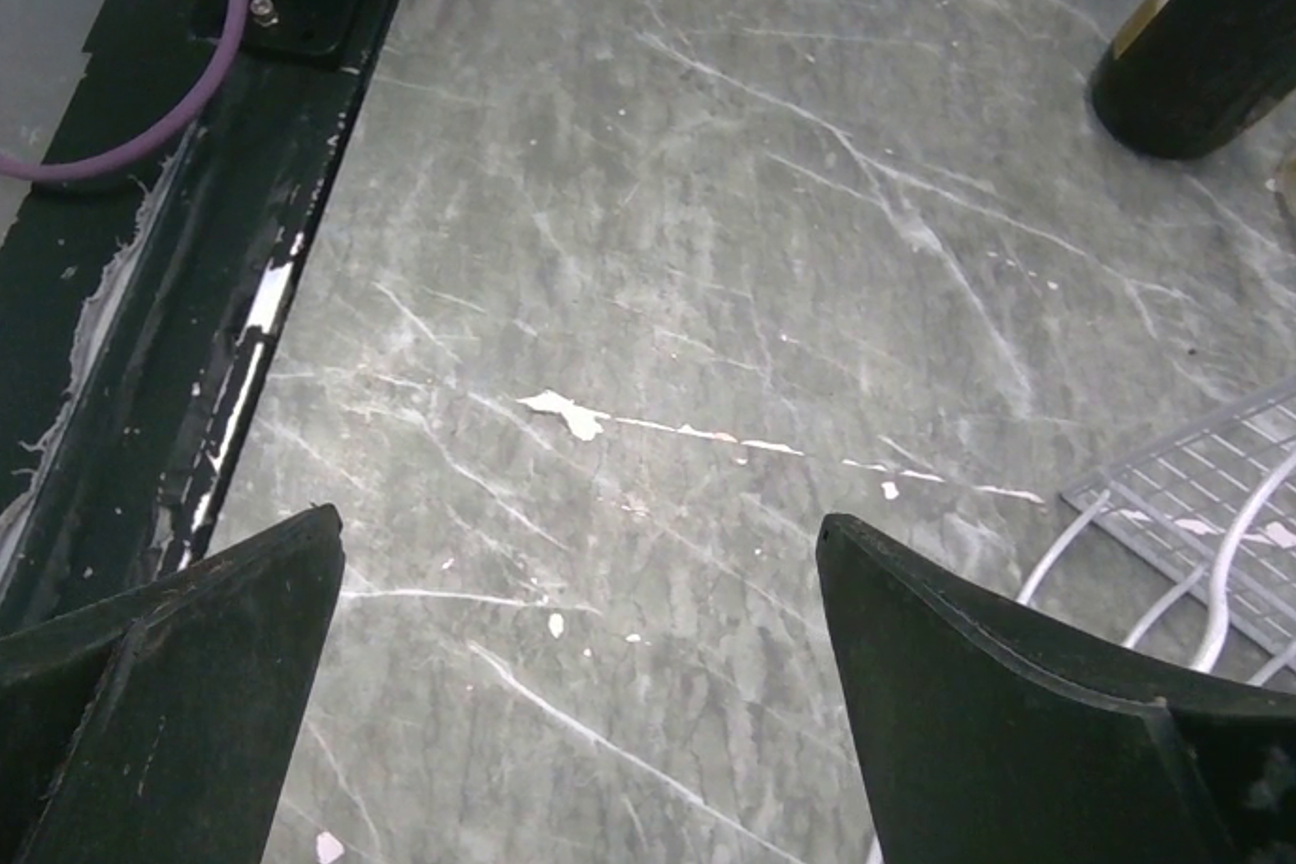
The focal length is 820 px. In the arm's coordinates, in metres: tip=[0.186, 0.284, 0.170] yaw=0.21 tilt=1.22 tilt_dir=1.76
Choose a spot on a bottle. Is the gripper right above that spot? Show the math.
Bottle: pixel (1221, 44)
Spot straight below the gripper: (565, 630)
Error right in the picture ≈ 0.262 m
Error up in the picture ≈ 0.228 m
Picture right, in the arm's axes = (cos(yaw), sin(yaw)) = (cos(0.21), sin(0.21)) = (0.978, 0.208)
Picture up, in the arm's axes = (-sin(yaw), cos(yaw)) = (-0.208, 0.978)
Move = error right * picture right + error up * picture up = 0.262 * (0.978, 0.208) + 0.228 * (-0.208, 0.978) = (0.209, 0.277) m
New position = tip + move = (0.186, 0.284) + (0.209, 0.277) = (0.395, 0.561) m
Distance to move = sqrt(0.209^2 + 0.277^2) = 0.347 m
Lined up (within 0.02 m)? 0.347 >= 0.02, so no
